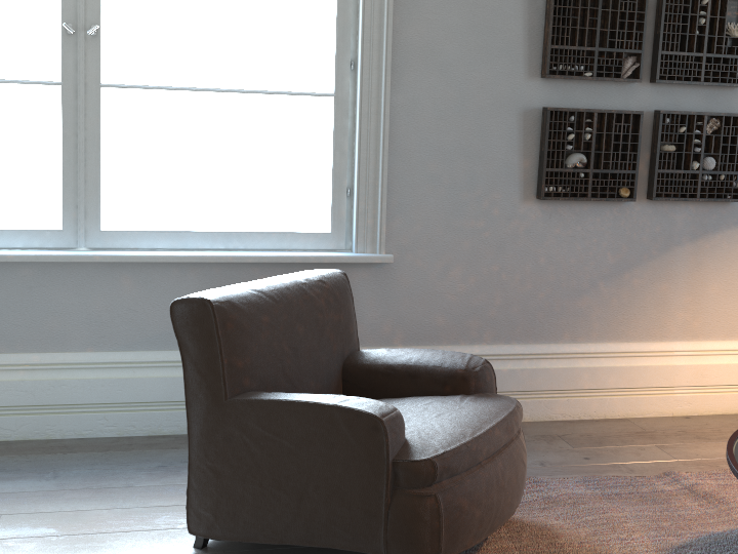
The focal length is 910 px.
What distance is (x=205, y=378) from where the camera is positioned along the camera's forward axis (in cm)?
271

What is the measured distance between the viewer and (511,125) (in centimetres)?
405

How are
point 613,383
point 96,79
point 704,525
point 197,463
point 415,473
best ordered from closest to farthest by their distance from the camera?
point 415,473 → point 197,463 → point 704,525 → point 96,79 → point 613,383

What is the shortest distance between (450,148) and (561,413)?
134cm

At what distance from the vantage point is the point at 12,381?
147 inches

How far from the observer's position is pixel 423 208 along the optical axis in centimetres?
402

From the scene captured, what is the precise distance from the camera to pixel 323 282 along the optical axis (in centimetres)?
318

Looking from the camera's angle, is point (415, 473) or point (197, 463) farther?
point (197, 463)

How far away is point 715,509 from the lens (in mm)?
3210

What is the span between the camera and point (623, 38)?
13.2 feet

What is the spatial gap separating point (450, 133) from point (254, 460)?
1910mm

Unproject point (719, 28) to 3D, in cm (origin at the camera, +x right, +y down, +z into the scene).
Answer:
(162, -115, 416)

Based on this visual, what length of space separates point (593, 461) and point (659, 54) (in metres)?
1.83

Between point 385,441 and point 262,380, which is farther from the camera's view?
point 262,380

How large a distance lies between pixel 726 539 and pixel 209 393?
1.71m

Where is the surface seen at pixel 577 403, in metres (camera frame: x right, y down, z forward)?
(0.97, 0.59, 4.28)

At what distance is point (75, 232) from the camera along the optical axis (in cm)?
376

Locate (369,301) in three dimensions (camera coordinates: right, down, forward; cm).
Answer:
(0, 11, 403)

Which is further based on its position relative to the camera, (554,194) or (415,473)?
(554,194)

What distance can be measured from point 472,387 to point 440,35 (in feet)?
5.52

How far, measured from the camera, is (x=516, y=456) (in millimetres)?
2812

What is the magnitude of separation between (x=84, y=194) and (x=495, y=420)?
1995 mm

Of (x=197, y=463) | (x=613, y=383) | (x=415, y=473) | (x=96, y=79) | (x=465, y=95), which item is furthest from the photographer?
(x=613, y=383)
